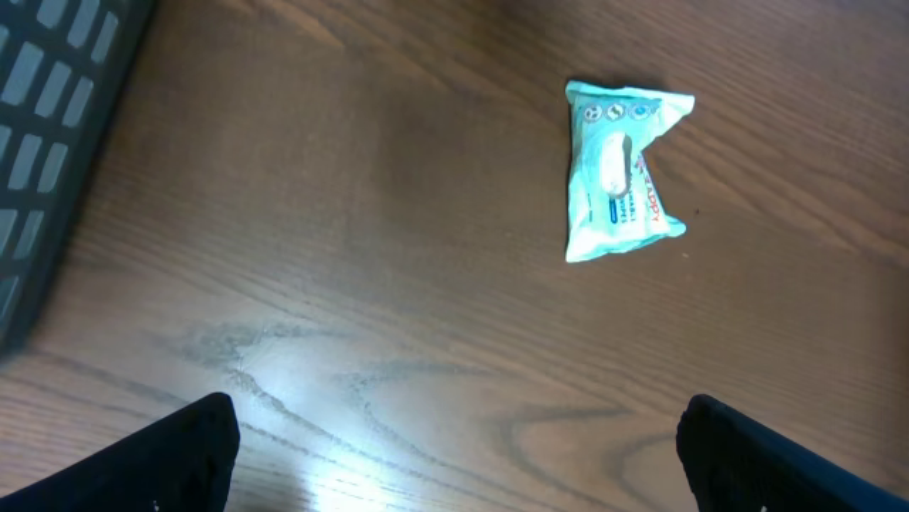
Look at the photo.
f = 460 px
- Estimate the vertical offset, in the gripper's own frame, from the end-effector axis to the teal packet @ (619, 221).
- Down 5.2 cm.
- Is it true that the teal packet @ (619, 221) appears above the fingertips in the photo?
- Yes.
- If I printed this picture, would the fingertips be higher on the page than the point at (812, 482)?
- Yes.
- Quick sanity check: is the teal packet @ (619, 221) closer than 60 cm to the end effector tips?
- Yes.
